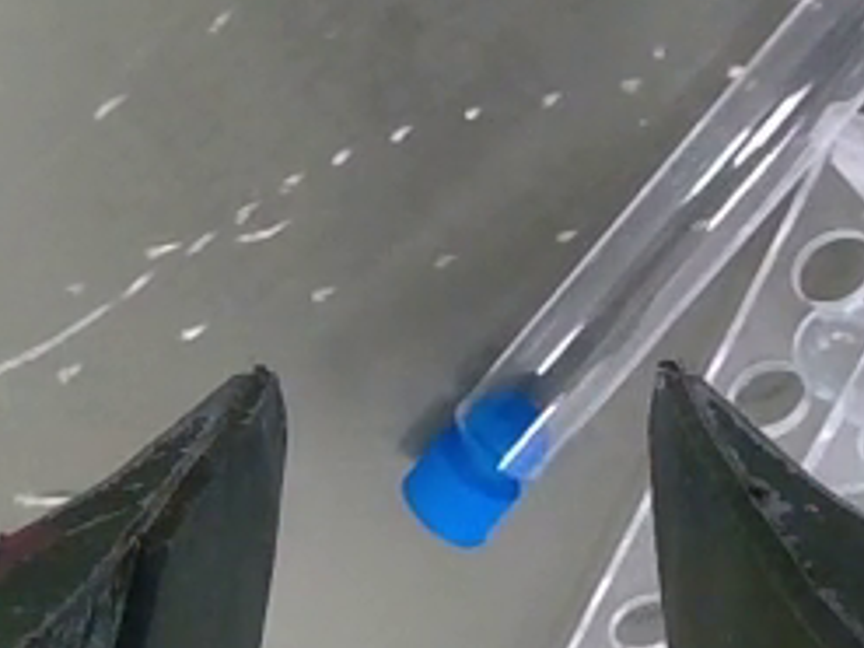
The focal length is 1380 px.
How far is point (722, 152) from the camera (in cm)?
16.0
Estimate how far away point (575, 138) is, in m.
0.158
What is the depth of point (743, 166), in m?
0.160
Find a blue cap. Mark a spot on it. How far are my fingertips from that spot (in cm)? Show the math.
Where the fingertips would meet: pixel (465, 401), depth ≈ 14.9 cm
Blue cap: pixel (456, 492), depth ≈ 16.6 cm
Forward = object depth − fingertip depth = 16.6 − 14.9 = 1.7 cm
Right of the fingertips ≈ -0.2 cm
Down from the fingertips ≈ 1.3 cm
Distance = √(forward² + right² + down²) = √(1.7² + (-0.2)² + 1.3²) = 2.1 cm
